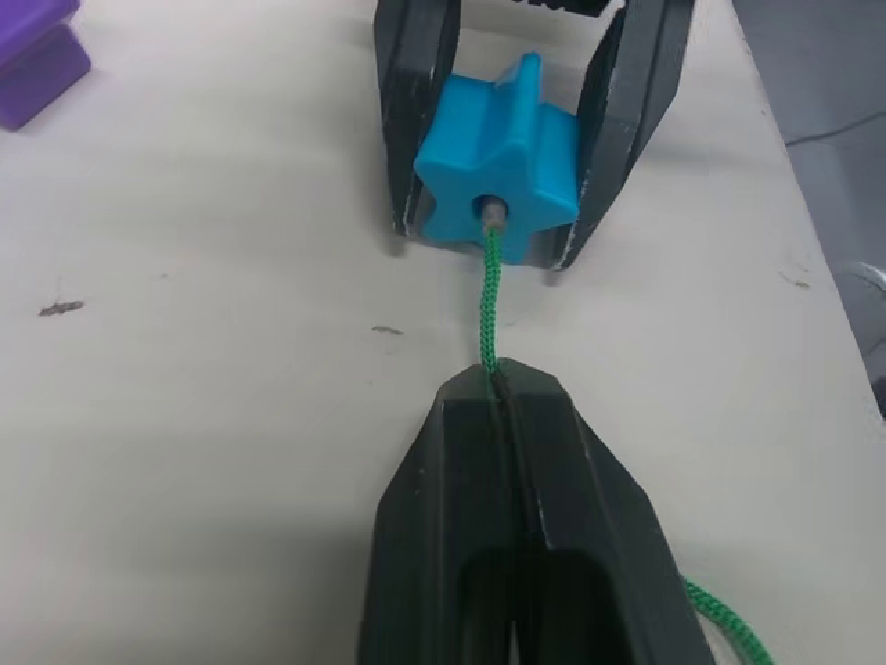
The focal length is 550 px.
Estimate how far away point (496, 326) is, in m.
0.111
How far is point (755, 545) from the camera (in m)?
0.093
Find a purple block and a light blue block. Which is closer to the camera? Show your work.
Purple block: at (44, 58), depth: about 12.2 cm
Light blue block: at (496, 142), depth: about 9.7 cm
Compare the depths: 9.7 < 12.2
Closer: light blue block
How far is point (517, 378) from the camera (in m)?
0.083
